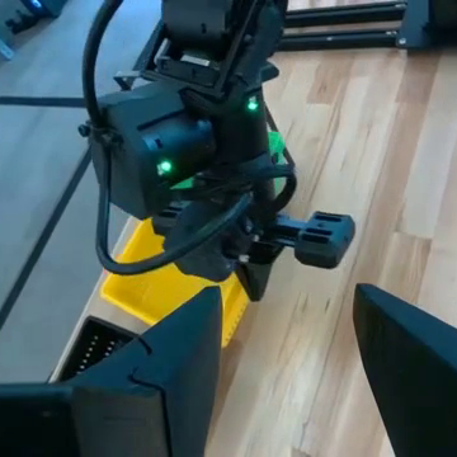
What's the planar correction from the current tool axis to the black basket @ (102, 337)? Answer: Left 18.3 centimetres and down 22.3 centimetres.
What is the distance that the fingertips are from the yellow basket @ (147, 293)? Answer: 44.6 centimetres.
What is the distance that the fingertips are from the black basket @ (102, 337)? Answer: 42.4 centimetres.
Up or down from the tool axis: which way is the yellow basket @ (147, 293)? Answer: Down.
